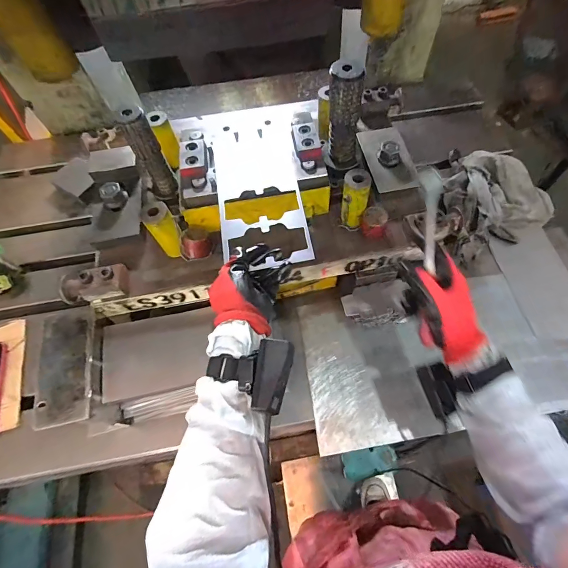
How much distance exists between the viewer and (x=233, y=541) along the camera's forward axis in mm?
292

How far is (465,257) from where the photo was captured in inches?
26.32

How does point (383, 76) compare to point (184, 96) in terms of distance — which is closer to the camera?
point (383, 76)

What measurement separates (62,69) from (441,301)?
432 millimetres

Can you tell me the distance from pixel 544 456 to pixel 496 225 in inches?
18.53

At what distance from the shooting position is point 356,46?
847 millimetres

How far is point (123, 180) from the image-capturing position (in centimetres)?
63.5

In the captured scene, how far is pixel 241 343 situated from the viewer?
0.363 meters

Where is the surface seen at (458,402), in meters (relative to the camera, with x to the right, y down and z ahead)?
(0.211, 0.143, 0.402)

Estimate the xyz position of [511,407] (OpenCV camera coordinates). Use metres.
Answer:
(0.247, 0.134, 0.356)

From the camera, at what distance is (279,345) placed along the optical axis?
0.349 m

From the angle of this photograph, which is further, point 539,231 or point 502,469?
point 539,231

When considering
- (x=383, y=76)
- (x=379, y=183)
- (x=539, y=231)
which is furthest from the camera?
(x=383, y=76)

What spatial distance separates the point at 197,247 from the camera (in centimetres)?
54.6

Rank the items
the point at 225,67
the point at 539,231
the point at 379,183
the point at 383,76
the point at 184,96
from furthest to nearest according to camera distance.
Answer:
1. the point at 225,67
2. the point at 184,96
3. the point at 383,76
4. the point at 539,231
5. the point at 379,183

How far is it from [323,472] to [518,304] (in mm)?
940

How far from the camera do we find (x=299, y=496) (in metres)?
1.224

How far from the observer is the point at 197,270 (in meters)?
0.577

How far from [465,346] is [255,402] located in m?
0.243

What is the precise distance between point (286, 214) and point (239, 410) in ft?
0.889

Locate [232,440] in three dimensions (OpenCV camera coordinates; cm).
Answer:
(-4.5, 14.3, 32.1)

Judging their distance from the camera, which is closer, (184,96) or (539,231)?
(539,231)

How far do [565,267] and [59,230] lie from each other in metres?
1.088
